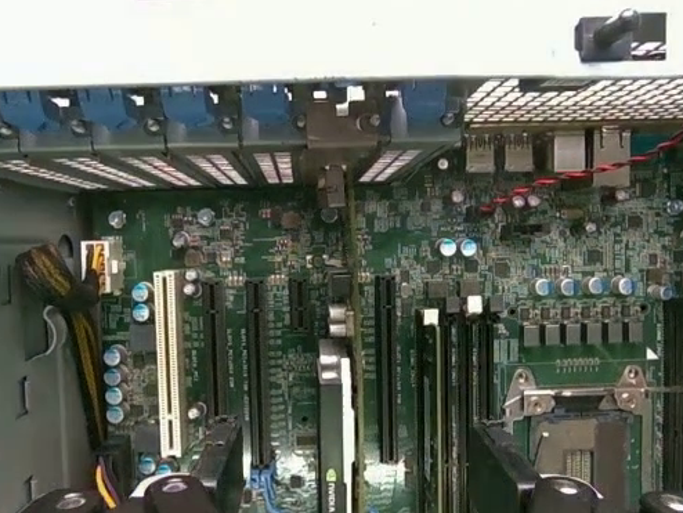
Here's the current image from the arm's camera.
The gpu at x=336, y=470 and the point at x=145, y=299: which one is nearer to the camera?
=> the gpu at x=336, y=470
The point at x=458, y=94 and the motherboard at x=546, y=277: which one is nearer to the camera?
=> the point at x=458, y=94
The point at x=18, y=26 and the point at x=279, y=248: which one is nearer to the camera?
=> the point at x=18, y=26
